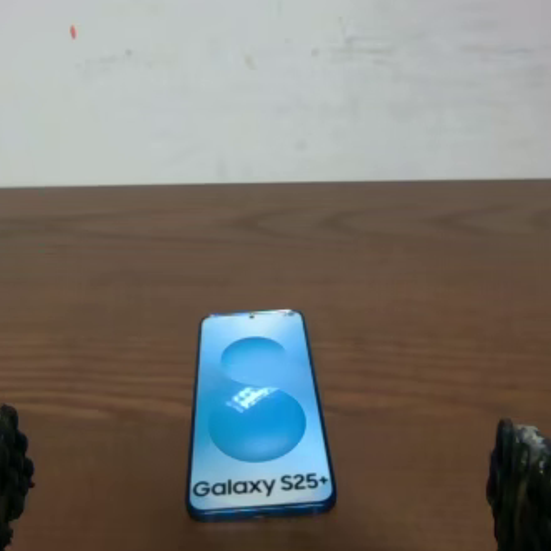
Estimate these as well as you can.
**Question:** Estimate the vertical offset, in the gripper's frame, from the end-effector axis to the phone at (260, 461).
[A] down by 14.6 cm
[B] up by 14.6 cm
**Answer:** [A] down by 14.6 cm

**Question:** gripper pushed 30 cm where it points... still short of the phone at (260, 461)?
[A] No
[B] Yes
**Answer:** [A] No

